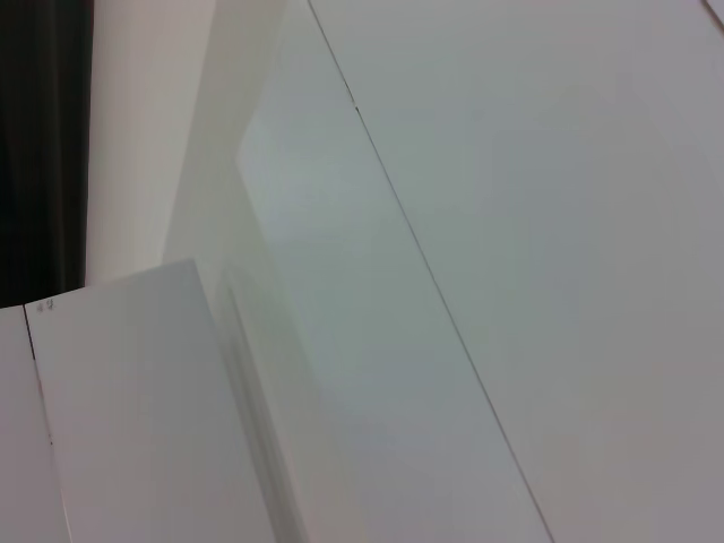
Work out how far the spot at pixel (87, 32) is from the spot at pixel (574, 382). Measure in centimetres. Answer: Around 209.7 centimeters
Range to the spot at pixel (9, 396) (centimetres)? Answer: Around 137.4 centimeters
quick q: the spot at pixel (500, 317) under 88 centimeters from the cam? Answer: Yes
Which of the spot at pixel (574, 382) and the spot at pixel (87, 32) is the camera farther from? Answer: The spot at pixel (87, 32)
Would you say the spot at pixel (36, 410) or the spot at pixel (668, 429) is farther from the camera? Answer: The spot at pixel (36, 410)
What's the spatial distance between the spot at pixel (9, 396) and the spot at pixel (668, 429) (centimetres)? Answer: Around 128.4 centimeters
Camera-to-spot at pixel (499, 311) range (centimetres)? Answer: Around 63.4 centimeters
